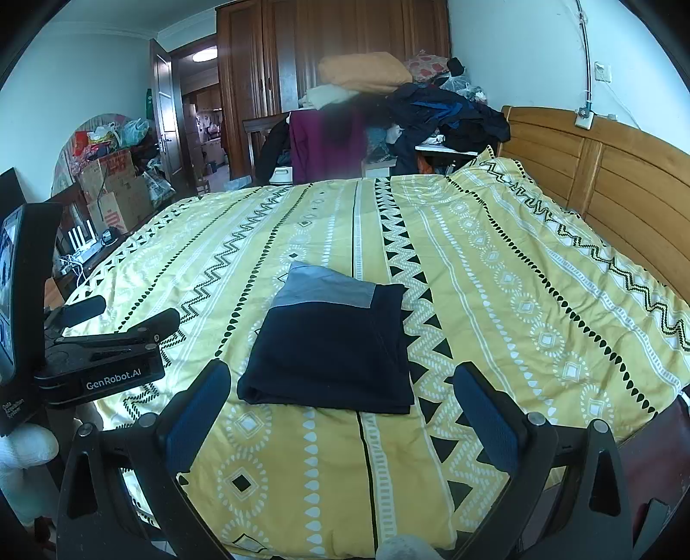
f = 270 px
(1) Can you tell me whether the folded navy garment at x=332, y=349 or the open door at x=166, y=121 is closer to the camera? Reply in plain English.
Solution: The folded navy garment is closest.
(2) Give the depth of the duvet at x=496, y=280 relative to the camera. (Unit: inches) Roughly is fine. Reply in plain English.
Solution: Roughly 21in from the viewpoint.
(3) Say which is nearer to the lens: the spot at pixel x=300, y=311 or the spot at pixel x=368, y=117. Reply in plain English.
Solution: Going with the spot at pixel x=300, y=311.
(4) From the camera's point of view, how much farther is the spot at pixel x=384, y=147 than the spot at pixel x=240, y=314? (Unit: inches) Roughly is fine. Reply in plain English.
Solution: by 35in
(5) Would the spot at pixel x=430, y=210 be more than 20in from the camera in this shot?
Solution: yes
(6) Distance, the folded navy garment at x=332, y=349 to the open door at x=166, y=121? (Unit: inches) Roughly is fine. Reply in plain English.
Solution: Close to 100in.
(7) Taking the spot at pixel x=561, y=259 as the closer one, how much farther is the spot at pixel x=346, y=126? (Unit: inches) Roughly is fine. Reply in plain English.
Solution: It's 33in farther away.
